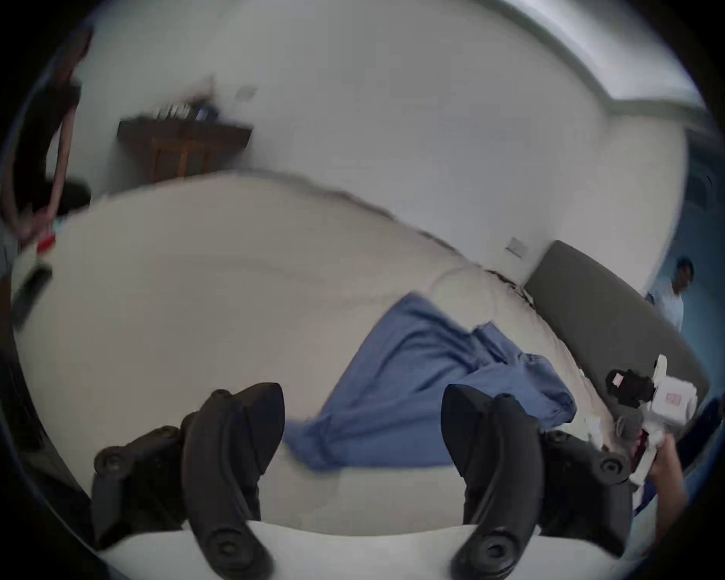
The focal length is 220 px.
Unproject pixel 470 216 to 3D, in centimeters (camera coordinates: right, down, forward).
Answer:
(69.0, -47.3, 124.6)

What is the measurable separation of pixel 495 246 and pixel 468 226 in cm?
25.5

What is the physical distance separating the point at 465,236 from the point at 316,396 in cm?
138.3

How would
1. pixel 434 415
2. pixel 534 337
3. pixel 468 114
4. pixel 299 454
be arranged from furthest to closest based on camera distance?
pixel 468 114 > pixel 534 337 > pixel 434 415 > pixel 299 454

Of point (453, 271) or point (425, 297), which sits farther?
point (453, 271)

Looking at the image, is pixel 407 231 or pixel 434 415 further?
pixel 407 231

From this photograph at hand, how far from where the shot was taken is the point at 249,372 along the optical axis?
0.23 metres

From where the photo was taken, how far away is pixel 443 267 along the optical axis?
3.096 feet

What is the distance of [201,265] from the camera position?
0.34 metres

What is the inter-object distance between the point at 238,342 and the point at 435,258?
0.95 m

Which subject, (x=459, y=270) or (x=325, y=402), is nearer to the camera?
(x=325, y=402)

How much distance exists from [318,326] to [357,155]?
120.3 centimetres

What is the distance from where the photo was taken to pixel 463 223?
127.4 centimetres

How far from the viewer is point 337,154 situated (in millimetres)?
1179

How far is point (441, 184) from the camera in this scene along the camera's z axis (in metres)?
1.18

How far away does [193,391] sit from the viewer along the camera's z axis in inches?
6.95

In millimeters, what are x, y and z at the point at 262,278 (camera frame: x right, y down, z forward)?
(-190, -22, 386)

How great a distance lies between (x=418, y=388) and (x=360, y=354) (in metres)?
0.11

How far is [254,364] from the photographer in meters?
0.24

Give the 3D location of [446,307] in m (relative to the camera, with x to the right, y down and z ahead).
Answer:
(0.244, 0.051, 0.607)

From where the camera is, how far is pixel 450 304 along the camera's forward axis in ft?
2.10

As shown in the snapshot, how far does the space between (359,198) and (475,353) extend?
115.1cm

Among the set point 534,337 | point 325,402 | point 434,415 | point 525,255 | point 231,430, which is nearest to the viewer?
point 231,430
